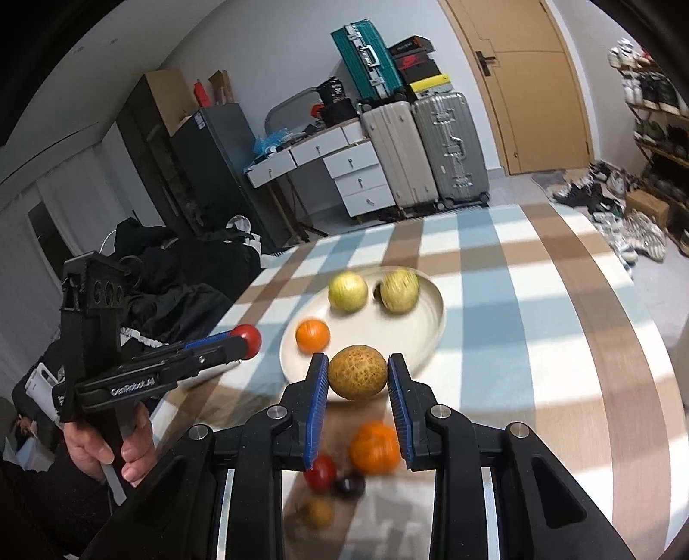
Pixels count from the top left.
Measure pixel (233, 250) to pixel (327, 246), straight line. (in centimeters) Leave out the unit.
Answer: 42.2
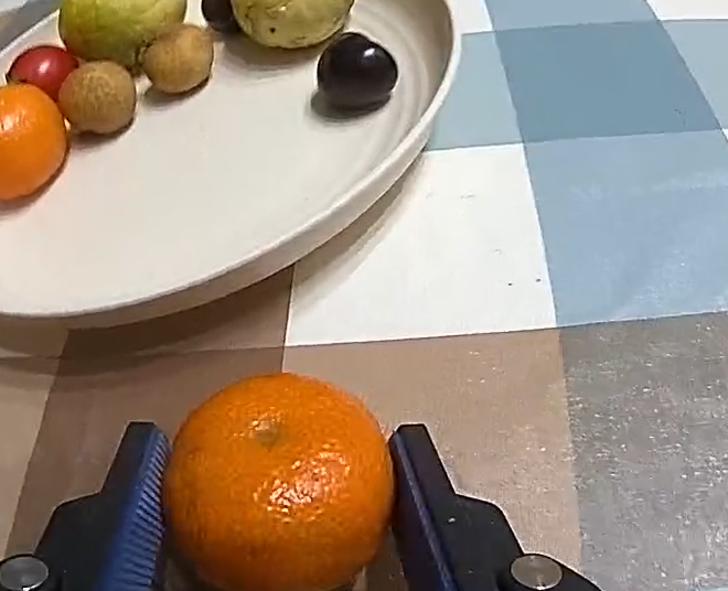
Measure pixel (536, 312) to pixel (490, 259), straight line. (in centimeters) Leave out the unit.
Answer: 2.0
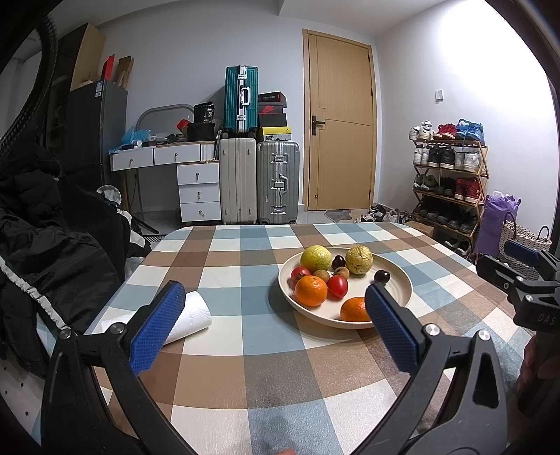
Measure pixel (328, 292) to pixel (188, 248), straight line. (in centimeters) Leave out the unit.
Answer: 29.9
